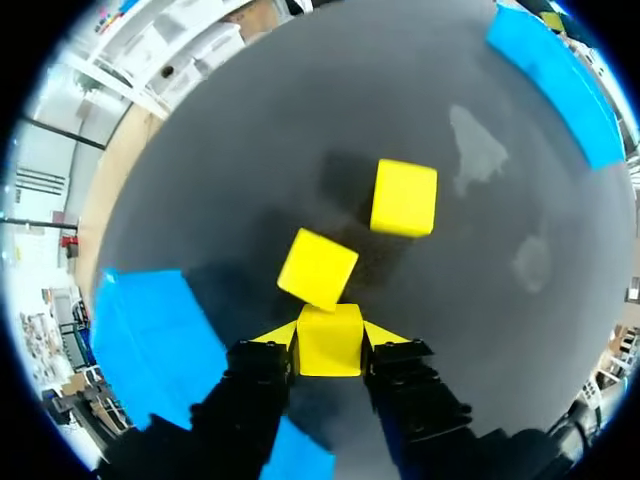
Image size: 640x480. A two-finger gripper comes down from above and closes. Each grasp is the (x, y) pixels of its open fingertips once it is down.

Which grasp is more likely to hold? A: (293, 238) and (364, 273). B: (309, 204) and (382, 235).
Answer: A

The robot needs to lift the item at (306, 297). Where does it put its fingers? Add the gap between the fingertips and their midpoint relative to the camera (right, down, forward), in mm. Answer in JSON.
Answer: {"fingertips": [[282, 248], [366, 285]], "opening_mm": 54, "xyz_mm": [-4, 13, 120]}

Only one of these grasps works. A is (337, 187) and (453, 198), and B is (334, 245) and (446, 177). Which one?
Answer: A

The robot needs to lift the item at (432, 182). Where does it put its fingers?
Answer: [[352, 197], [439, 212]]

